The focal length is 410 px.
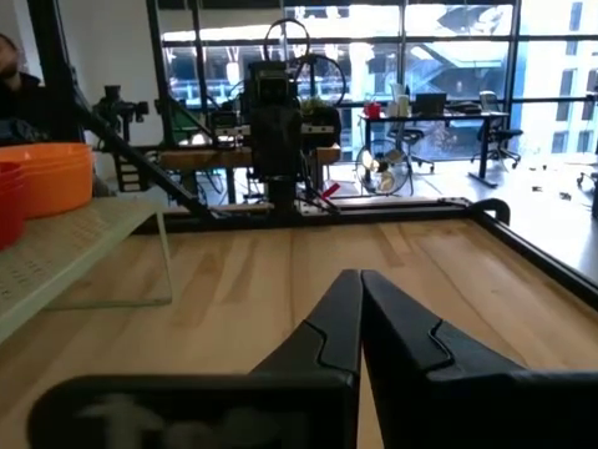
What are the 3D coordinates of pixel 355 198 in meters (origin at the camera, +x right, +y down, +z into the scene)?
(0.128, -0.057, 0.901)

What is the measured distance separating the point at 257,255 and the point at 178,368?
28.2 centimetres

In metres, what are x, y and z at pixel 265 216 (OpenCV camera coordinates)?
(-0.061, -0.016, 0.777)

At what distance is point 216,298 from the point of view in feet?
1.715

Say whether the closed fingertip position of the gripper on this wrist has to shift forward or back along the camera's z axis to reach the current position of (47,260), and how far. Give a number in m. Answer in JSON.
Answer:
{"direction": "forward", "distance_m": 0.201}

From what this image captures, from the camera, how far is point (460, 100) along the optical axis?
4506 mm

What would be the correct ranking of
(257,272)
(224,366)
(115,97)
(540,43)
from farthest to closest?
1. (540,43)
2. (115,97)
3. (257,272)
4. (224,366)

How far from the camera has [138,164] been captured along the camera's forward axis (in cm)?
73.7

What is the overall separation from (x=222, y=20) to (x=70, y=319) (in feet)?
15.494

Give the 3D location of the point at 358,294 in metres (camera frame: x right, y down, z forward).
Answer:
(0.013, 0.015, 0.087)

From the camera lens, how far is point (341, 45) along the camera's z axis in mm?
4483

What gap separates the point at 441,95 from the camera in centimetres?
421.8

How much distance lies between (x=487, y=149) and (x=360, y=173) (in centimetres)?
160.1

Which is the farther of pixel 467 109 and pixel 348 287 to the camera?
pixel 467 109

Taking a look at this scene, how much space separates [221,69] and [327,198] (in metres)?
4.221

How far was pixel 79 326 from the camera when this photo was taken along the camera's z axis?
48.0 centimetres

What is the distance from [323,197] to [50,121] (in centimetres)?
48.8

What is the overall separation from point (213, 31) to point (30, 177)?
471.3cm

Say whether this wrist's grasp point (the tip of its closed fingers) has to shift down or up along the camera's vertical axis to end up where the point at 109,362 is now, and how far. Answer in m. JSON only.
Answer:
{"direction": "down", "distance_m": 0.117}

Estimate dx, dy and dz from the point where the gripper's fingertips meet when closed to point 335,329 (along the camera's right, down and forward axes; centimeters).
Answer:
(-1.2, 0.1, -3.7)

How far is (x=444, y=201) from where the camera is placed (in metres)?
0.828

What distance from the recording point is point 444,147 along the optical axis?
471.6 cm

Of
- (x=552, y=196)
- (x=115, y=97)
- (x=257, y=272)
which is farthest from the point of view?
(x=552, y=196)

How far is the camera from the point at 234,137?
1.793 m

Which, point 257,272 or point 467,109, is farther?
point 467,109

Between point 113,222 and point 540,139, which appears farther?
point 540,139

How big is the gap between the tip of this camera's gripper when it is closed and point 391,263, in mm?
501
